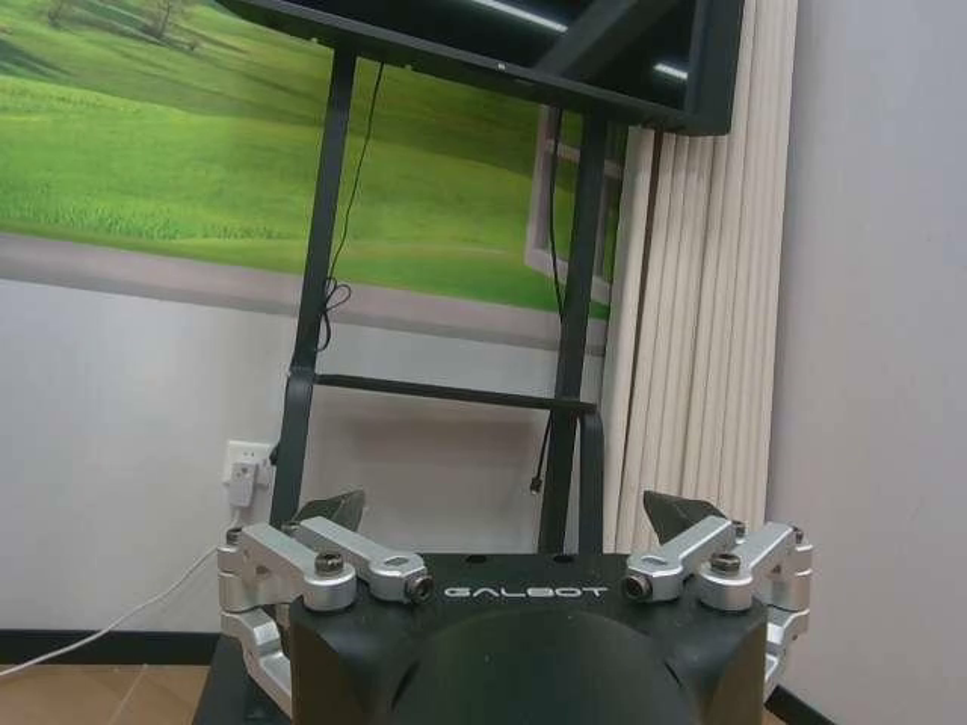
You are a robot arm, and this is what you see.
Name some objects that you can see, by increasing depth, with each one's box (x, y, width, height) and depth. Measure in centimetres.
- black metal TV stand: [195, 47, 412, 678], 88.3 cm
- black flat screen TV: [219, 0, 524, 134], 111.1 cm
- white power adapter: [227, 462, 33, 47], 112.4 cm
- green landscape mural: [0, 0, 555, 311], 113.4 cm
- white wall socket: [221, 440, 52, 46], 114.6 cm
- black power cord: [317, 62, 68, 290], 120.2 cm
- beige curtain: [603, 0, 195, 551], 122.7 cm

